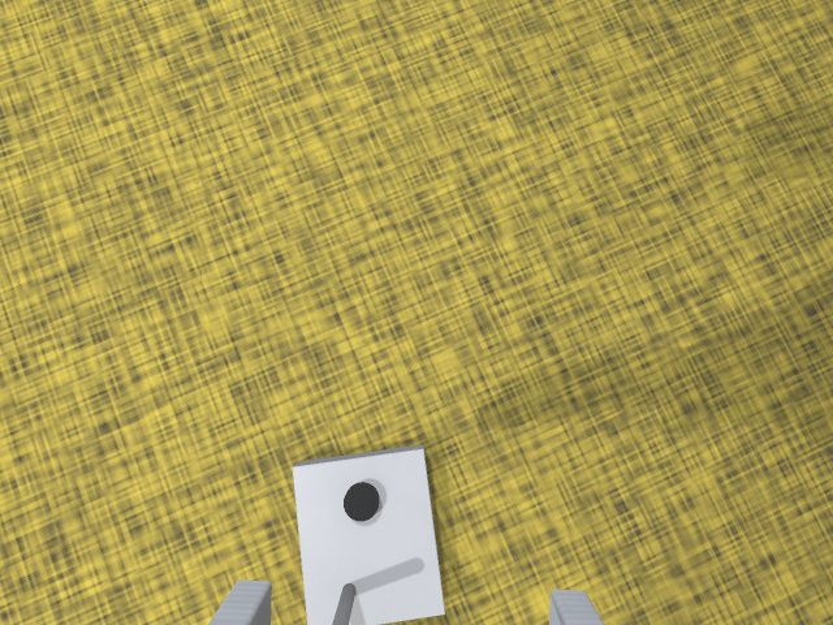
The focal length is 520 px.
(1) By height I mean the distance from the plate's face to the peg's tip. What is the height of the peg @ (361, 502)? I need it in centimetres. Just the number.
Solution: 0.8
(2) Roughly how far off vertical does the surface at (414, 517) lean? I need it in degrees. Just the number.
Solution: 90
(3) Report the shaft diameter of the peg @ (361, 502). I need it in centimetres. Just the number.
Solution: 1.9
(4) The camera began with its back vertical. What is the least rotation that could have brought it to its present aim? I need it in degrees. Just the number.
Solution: 82
